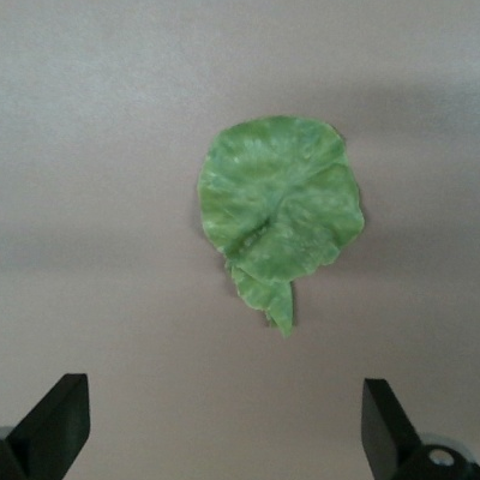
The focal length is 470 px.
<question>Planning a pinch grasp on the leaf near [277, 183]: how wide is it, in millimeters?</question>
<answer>About 108 mm</answer>
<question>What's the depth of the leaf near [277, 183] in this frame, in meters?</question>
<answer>About 0.305 m</answer>
